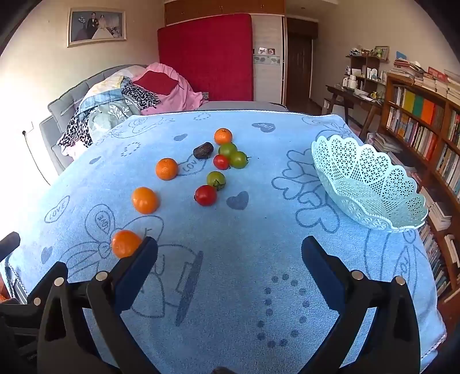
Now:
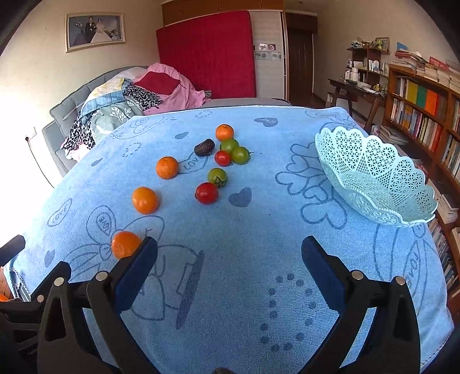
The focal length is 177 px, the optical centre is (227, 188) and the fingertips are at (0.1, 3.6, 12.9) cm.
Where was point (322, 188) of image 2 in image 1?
[316, 194]
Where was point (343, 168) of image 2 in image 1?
[337, 175]
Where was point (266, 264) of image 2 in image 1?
[262, 265]
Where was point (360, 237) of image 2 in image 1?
[352, 241]
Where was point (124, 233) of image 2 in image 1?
[124, 232]
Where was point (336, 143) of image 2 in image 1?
[332, 151]
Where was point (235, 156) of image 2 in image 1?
[233, 160]
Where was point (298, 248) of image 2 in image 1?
[292, 250]
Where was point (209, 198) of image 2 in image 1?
[208, 200]
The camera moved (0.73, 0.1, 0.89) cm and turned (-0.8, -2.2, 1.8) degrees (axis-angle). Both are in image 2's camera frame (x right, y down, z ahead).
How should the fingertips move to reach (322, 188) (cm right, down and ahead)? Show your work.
Match in image 1: (316, 194)
Lens distortion: too large to triangulate
Depth ≈ 23.1 cm
Right of the camera ≈ 13.8 cm
Down from the camera ≈ -0.1 cm
Offset = (right, down, depth) - fingertips = (13.8, -0.1, 23.1) - (0.1, 3.6, 12.9) = (13.7, -3.7, 10.2) cm
Between the fingers? no
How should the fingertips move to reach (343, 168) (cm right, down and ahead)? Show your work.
Match in image 1: (337, 175)
Lens distortion: too large to triangulate
Depth ≈ 24.9 cm
Right of the camera ≈ 19.4 cm
Down from the camera ≈ -3.4 cm
Offset = (right, down, depth) - fingertips = (19.4, -3.4, 24.9) - (0.1, 3.6, 12.9) = (19.3, -7.0, 12.0) cm
Between the fingers? no
